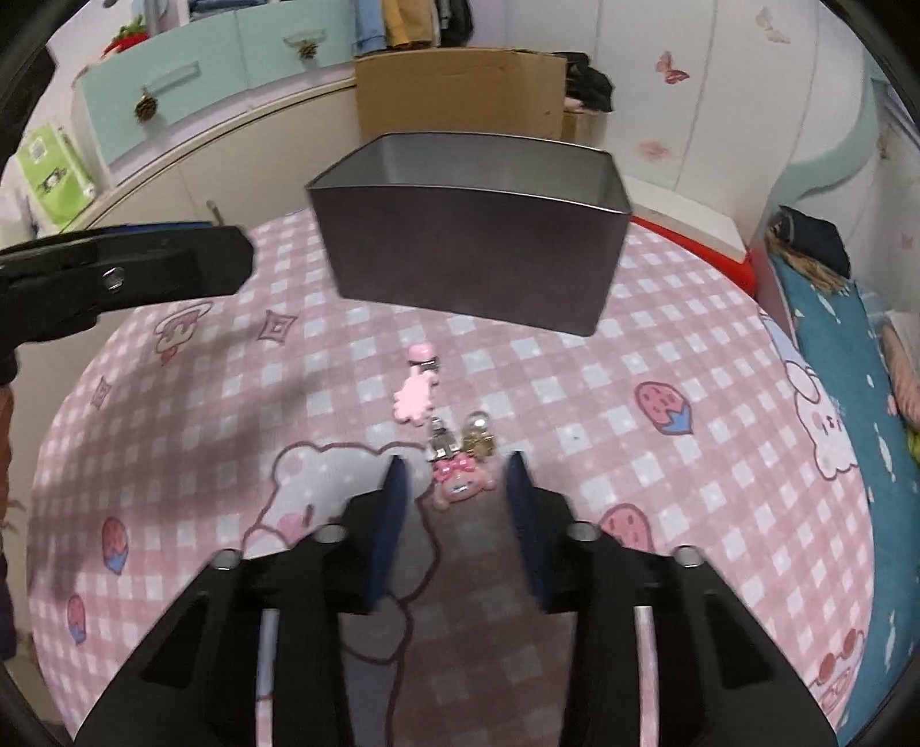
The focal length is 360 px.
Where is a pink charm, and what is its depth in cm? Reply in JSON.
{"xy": [461, 478], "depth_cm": 12.4}
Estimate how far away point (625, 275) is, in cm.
19.6
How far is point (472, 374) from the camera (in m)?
0.155
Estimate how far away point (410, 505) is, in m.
0.122
